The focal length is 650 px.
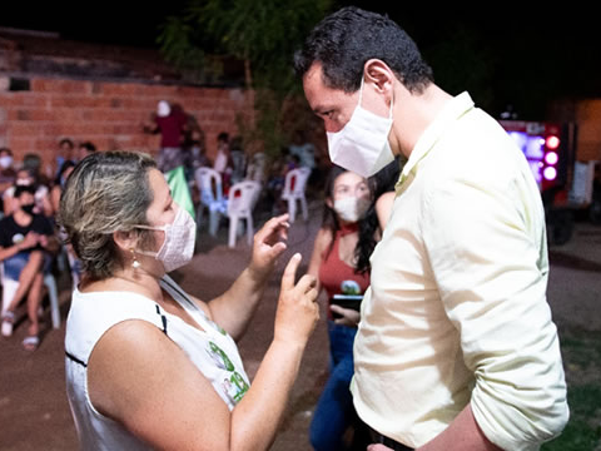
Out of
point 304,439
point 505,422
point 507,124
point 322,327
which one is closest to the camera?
point 505,422

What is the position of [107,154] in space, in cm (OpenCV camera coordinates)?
(-53, -19, 177)

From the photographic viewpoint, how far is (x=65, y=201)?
1.74 m

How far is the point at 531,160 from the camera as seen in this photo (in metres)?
9.69

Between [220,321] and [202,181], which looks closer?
[220,321]

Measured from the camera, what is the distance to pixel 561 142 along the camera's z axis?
31.7 feet

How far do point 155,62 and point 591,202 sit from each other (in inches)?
349

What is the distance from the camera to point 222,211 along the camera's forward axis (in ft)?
32.4

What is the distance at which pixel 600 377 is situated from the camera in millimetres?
4856

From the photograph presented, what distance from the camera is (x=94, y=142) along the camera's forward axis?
11.0 m

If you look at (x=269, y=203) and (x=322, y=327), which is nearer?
(x=322, y=327)

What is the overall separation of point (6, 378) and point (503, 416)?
4502 millimetres

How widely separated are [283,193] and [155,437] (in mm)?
9668

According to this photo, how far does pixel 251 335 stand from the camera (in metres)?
5.82

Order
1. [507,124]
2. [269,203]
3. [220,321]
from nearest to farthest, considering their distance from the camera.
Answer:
1. [220,321]
2. [507,124]
3. [269,203]

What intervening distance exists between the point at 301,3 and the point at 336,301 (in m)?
8.62

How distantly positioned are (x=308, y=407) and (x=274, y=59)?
7945 mm

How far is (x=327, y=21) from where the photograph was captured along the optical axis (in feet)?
5.21

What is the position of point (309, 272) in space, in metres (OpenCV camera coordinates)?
(0.05, 0.25, 3.43)

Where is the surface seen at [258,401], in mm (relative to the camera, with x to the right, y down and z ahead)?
(-99, 415, 1527)

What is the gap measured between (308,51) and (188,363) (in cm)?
82

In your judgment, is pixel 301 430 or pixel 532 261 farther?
pixel 301 430

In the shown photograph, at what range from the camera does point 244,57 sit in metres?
11.0
